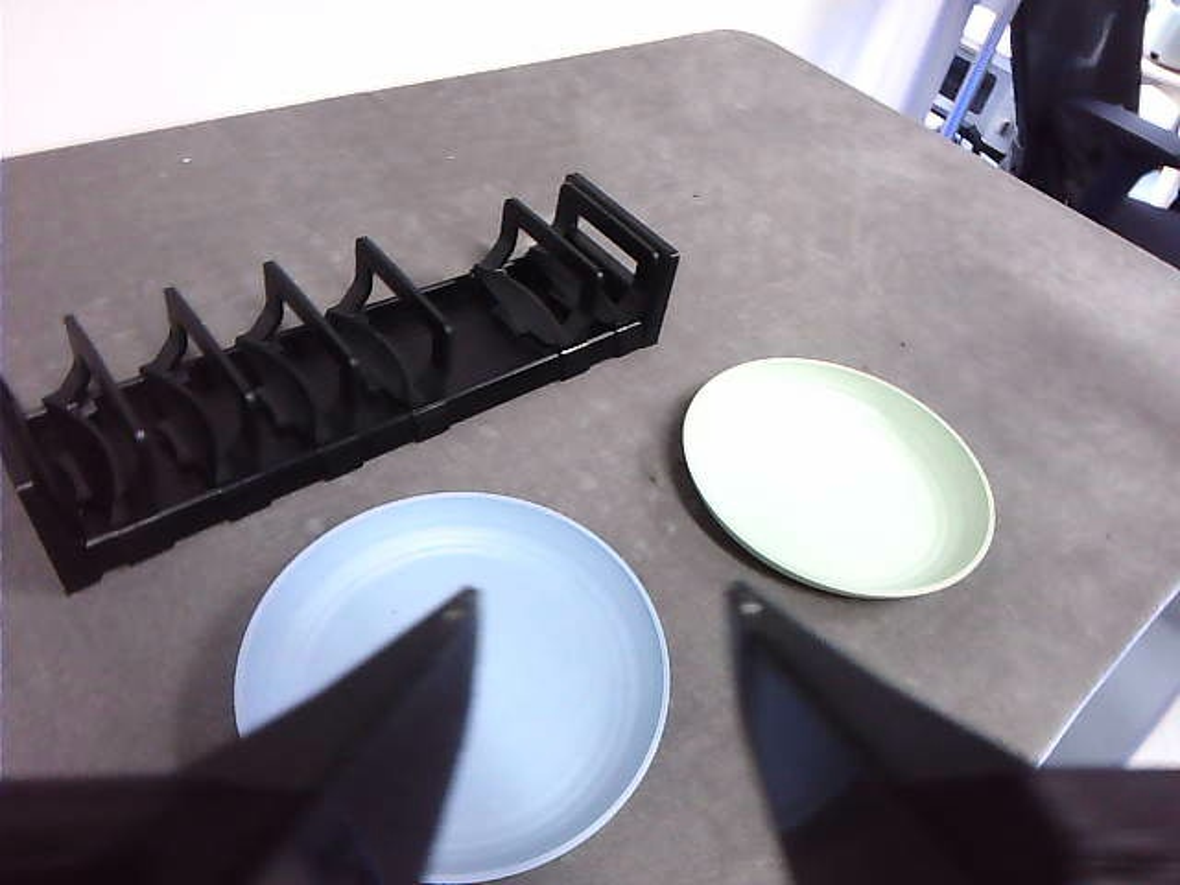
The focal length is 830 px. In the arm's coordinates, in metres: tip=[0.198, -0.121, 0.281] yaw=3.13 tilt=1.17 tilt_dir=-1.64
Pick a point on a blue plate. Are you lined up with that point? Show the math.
Blue plate: at (526, 672)
Where the gripper would land if lowered straight down: below the picture
Offset right in the picture: about -0.003 m
Offset up in the picture: about 0.146 m
Picture right, in the arm's axes = (cos(yaw), sin(yaw)) = (cos(3.13), sin(3.13)) = (-1.000, 0.012)
Picture up, in the arm's axes = (-sin(yaw), cos(yaw)) = (-0.012, -1.000)
Move = offset right * picture right + offset up * picture up = -0.003 * (-1.000, 0.012) + 0.146 * (-0.012, -1.000) = (0.001, -0.146) m
Target = tip + move = (0.198, -0.121) + (0.001, -0.146) = (0.199, -0.267) m
Length of the move = sqrt(0.001^2 + (-0.146)^2) = 0.146 m
Lined up (within 0.02 m)? 0.146 >= 0.02, so no
